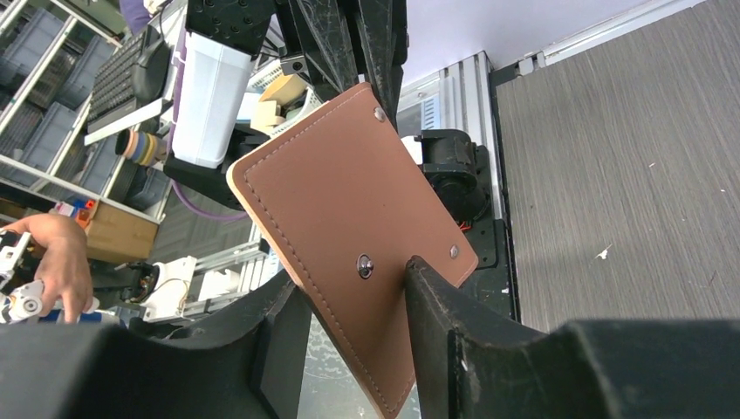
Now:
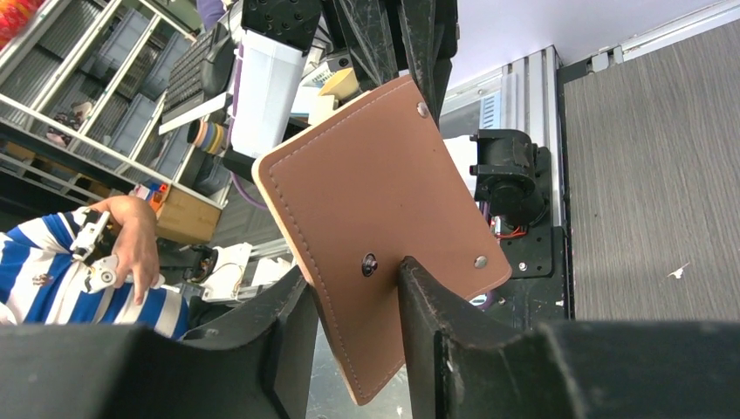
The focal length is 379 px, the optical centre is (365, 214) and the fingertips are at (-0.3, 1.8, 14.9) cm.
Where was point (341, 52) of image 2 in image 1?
[295, 56]
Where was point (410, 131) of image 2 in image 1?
[374, 135]
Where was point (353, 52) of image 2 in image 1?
[309, 56]
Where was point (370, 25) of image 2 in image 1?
[330, 31]
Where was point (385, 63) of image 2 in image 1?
[345, 67]
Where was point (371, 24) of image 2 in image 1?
[331, 29]
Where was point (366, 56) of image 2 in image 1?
[326, 60]
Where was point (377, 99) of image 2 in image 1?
[342, 103]
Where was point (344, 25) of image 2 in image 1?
[301, 30]
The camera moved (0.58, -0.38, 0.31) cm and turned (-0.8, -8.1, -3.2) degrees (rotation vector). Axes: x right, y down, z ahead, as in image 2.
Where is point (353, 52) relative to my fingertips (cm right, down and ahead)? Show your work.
In image 1: (309, 56)
Lens distortion: too large to triangulate
Depth ~ 20.6 cm
Right of the camera = (x - centre x) * depth / focal length = (353 - 365) * 20.6 / 379 = -0.7 cm
Down from the camera = (y - centre y) * depth / focal length = (52 - 214) * 20.6 / 379 = -8.8 cm
Offset = (right, down, depth) - fingertips = (-0.7, -8.8, 20.6) - (-0.3, 1.8, 14.9) = (-0.4, -10.6, 5.7) cm
Between the fingers? no
